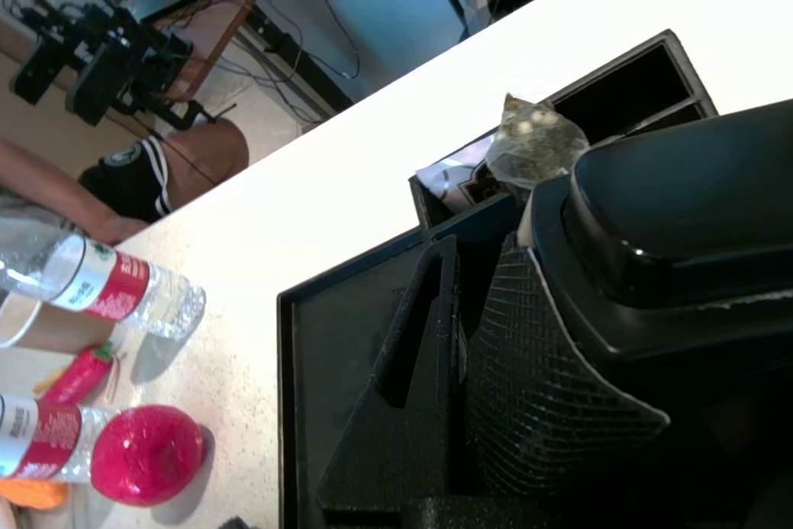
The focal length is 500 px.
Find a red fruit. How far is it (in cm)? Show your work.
Position in the image: (146, 460)
Endpoints: (147, 405), (147, 505)
Span in the image = 505 − 405 = 100 px
Actual span ≈ 7.7 cm
Distance from the camera = focal length × actual span ÷ span in the image = 500 × 7.7 ÷ 100 = 38.5 cm
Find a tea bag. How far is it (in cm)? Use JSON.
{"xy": [536, 149], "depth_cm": 24.1}
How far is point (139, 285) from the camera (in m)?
0.456
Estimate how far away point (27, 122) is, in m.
2.239
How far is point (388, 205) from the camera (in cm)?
43.4
